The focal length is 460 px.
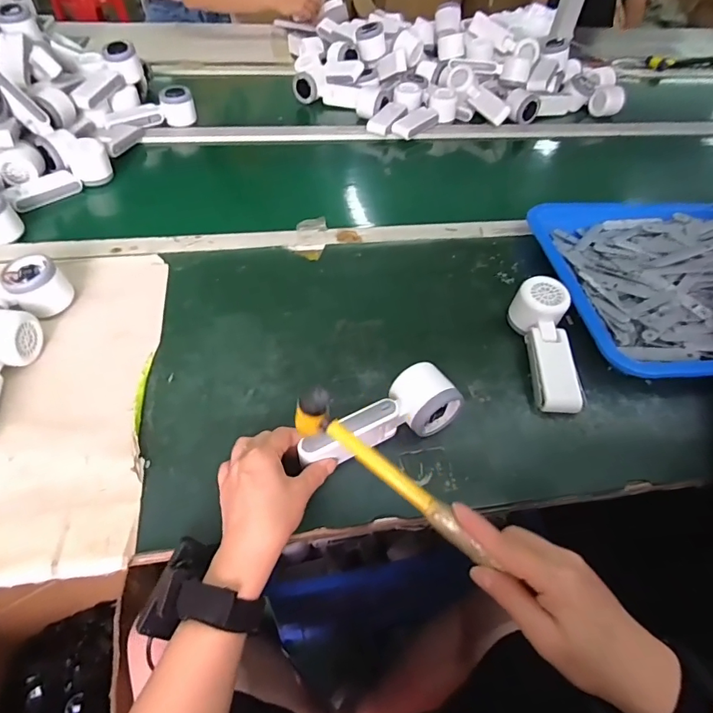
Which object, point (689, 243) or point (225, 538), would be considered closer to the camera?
point (225, 538)

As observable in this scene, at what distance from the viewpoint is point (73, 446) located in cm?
44.0

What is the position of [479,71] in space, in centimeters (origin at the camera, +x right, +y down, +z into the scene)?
(27.4, -64.0, 107.1)

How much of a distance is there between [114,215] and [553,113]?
0.993 meters

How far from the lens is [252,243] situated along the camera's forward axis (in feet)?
2.199

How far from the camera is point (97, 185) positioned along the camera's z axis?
30.17 inches

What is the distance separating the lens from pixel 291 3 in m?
1.346

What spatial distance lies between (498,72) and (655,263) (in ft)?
2.125

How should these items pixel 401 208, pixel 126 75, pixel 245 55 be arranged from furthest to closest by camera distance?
1. pixel 401 208
2. pixel 245 55
3. pixel 126 75

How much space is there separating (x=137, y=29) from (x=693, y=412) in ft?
5.650

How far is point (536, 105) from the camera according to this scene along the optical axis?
40.59 inches

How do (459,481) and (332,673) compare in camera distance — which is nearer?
(459,481)

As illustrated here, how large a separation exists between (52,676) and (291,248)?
837mm

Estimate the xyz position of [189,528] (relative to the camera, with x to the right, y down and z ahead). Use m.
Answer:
(-0.148, 0.152, 0.399)

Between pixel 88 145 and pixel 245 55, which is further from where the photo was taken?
pixel 245 55

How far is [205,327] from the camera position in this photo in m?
0.561

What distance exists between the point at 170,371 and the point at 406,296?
304mm

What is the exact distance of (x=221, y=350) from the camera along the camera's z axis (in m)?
0.538

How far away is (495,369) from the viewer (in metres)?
0.548

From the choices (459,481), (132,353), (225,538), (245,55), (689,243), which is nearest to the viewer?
(225,538)

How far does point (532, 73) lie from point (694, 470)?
0.936 m

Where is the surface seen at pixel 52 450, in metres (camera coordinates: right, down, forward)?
(-0.295, 0.091, 0.435)

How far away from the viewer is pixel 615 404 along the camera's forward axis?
533 millimetres
